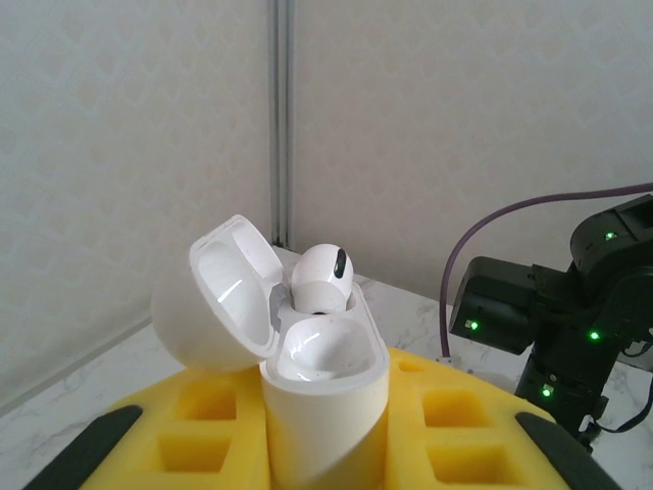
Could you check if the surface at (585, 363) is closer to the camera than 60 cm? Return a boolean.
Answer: True
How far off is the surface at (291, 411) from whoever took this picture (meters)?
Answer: 0.06 m.
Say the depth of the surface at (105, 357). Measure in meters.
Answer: 0.55 m.
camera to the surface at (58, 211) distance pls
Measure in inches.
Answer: 19 in.
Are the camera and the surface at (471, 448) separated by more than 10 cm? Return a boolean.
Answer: False
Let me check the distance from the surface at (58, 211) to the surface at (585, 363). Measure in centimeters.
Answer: 56 cm.
